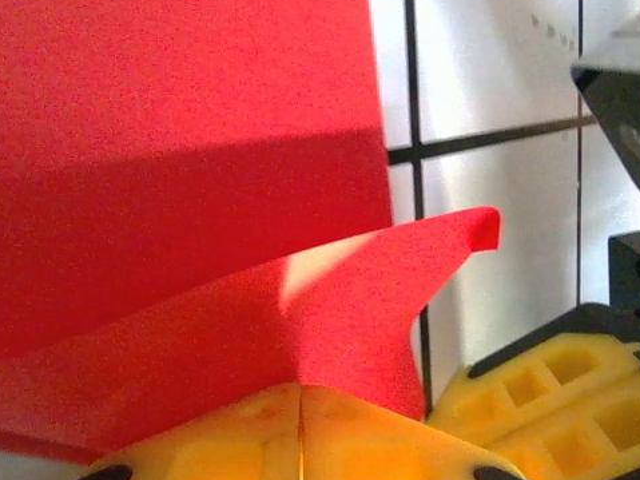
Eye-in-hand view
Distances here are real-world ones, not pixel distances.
Query: Give me the direct distance from point [239, 163] to point [509, 424]. A rough figure will do.
Result: It's about 8 centimetres.
Query: How far off is point [445, 36] from whoever took this picture? A rough figure will do.
Result: Estimated at 12 centimetres.
Query: Is the camera more than 4.4 centimetres away from point [239, 163]? Yes or no?
Result: Yes
Query: Depth-wise, which is further back, point [80, 391] or point [457, 431]?
Result: Point [457, 431], it's more distant.
Query: Depth check: is point [364, 149] in front of point [468, 206] from the camera's point of view? Yes or no?
Result: Yes
Query: From this vantage point, how far off is point [509, 424]? A rough figure will do.
Result: Its depth is about 12 centimetres.
Query: Can you measure point [445, 36] to point [457, 431]? A rough figure will do.
Result: They're about 9 centimetres apart.
